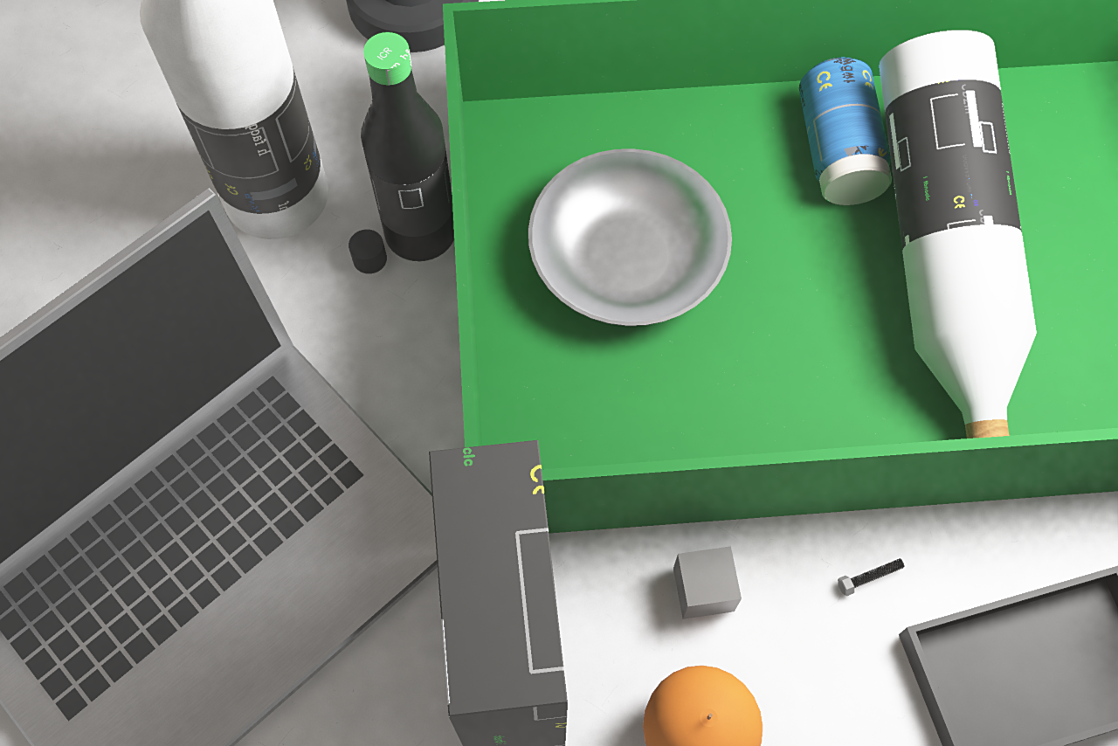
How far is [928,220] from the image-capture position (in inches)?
36.87

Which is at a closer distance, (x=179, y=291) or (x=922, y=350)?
(x=179, y=291)

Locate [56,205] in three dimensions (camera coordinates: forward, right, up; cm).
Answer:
(104.8, -42.0, 14.0)

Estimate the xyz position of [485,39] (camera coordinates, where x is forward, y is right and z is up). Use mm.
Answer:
(1016, -60, 270)

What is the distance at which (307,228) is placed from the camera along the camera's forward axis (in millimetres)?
1039

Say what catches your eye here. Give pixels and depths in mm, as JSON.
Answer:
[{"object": "cap", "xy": [368, 251], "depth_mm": 1003}, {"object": "bottle", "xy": [959, 221], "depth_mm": 924}]

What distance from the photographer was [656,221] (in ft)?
3.396

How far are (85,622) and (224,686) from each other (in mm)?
113

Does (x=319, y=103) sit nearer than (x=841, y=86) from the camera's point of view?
No

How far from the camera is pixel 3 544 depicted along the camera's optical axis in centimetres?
88.9

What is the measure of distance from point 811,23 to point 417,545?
529 millimetres

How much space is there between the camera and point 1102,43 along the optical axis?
1083 millimetres

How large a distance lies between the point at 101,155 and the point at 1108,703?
901mm

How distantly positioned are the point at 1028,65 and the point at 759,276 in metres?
0.327

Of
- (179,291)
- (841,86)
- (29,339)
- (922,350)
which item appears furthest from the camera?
(841,86)

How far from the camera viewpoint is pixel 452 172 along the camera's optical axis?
36.25 inches

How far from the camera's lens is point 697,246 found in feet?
3.339

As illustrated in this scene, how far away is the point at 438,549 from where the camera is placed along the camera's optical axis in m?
0.702
